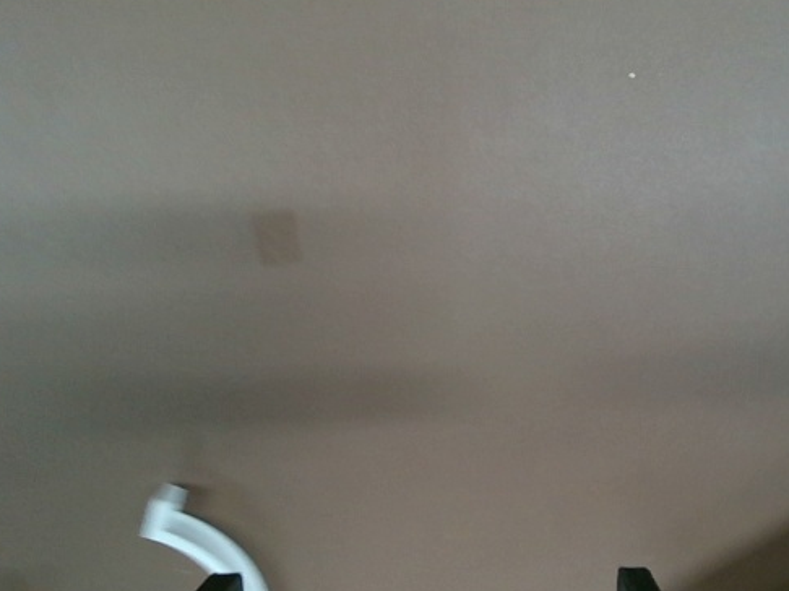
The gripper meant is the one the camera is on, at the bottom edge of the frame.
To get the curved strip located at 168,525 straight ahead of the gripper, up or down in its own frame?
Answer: down
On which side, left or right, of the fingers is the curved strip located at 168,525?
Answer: left
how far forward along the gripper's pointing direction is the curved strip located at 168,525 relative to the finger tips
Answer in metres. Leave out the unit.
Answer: 0.205
